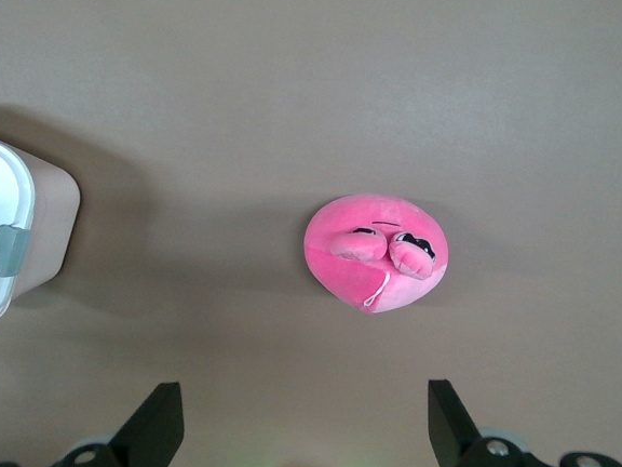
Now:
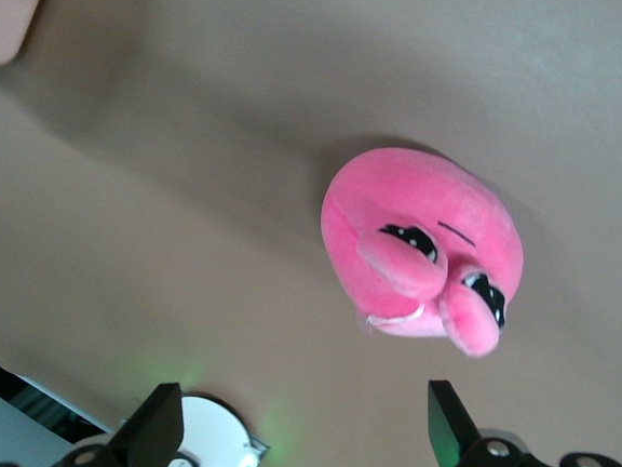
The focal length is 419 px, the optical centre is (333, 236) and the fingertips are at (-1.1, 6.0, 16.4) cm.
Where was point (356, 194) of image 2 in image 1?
[320, 232]
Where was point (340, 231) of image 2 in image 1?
[321, 260]
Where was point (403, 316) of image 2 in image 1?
[381, 285]
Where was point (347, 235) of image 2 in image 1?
[325, 258]
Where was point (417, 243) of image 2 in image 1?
[361, 231]
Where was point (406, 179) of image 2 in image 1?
[344, 210]
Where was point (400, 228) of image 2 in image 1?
[350, 231]
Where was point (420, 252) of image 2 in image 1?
[364, 233]
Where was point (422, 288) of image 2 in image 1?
[373, 248]
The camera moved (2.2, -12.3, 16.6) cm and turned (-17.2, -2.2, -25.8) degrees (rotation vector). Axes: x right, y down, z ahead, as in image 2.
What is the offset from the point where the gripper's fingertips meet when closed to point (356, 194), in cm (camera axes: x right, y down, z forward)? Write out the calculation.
Match in image 1: (320, 232)
Lens distortion: small
With the camera's turn undone = (320, 232) rotated by (17.2, 2.2, 25.8) degrees = (368, 104)
Shift in y = 104 - 194 = -90 px
Pixels from centre = 104 - 236 = -132 px
Depth = (focal length * move down - pixels from centre * move ahead) / shift = (419 * (-12.3) - (-132) * 16.6) / (-90) = (-5153.7 - (-2191.2)) / (-90) = -2962.5 / (-90) = 32.9 cm
Right of the camera = (x - centre x) * depth / focal length = (356 - 333) * 32.9 / 419 = 1.8 cm
Down from the camera = (y - centre y) * depth / focal length = (194 - 236) * 32.9 / 419 = -3.3 cm
From the fingertips = (right, down, depth) - fingertips = (1.8, -3.3, 32.9) - (-1.1, 6.0, 16.4) = (2.9, -9.3, 16.5) cm
If I closed now, would that point be between the fingertips? no
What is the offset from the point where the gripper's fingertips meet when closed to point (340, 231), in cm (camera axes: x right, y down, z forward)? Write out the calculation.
Match in image 1: (321, 260)
Lens distortion: small
With the camera's turn undone = (321, 260) rotated by (17.2, 2.2, 25.8) degrees = (356, 132)
Shift in y = 132 - 231 = -99 px
Pixels from centre = 132 - 236 = -104 px
Depth = (focal length * move down - pixels from centre * move ahead) / shift = (419 * (-12.3) - (-104) * 16.6) / (-99) = (-5153.7 - (-1726.4)) / (-99) = -3427.3 / (-99) = 34.6 cm
Right of the camera = (x - centre x) * depth / focal length = (340 - 333) * 34.6 / 419 = 0.6 cm
Down from the camera = (y - centre y) * depth / focal length = (231 - 236) * 34.6 / 419 = -0.4 cm
From the fingertips = (right, down, depth) - fingertips = (0.6, -0.4, 34.6) - (-1.1, 6.0, 16.4) = (1.7, -6.4, 18.2) cm
If I closed now, would that point be between the fingertips? no
